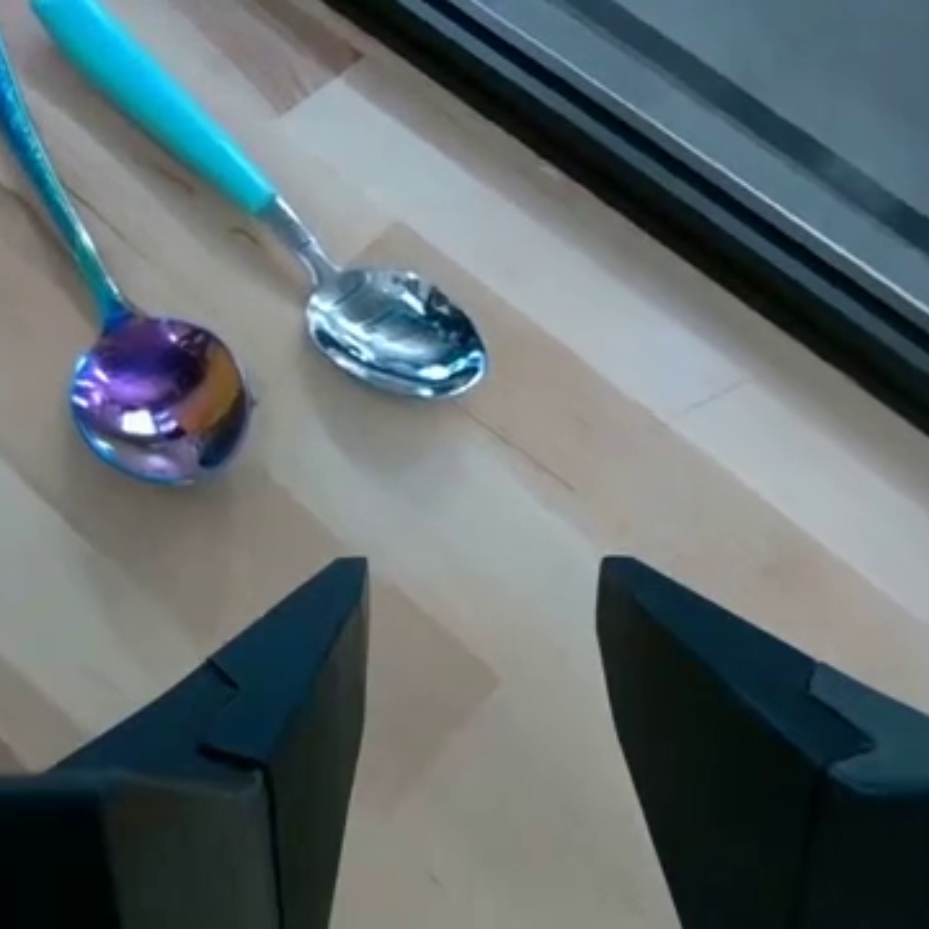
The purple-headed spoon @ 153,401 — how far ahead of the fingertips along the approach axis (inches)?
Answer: 3.9 in
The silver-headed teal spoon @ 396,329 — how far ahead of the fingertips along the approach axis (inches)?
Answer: 5.2 in
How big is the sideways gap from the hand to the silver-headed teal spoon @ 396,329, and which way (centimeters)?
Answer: left by 1.9 cm
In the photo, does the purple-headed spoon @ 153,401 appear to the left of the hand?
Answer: yes
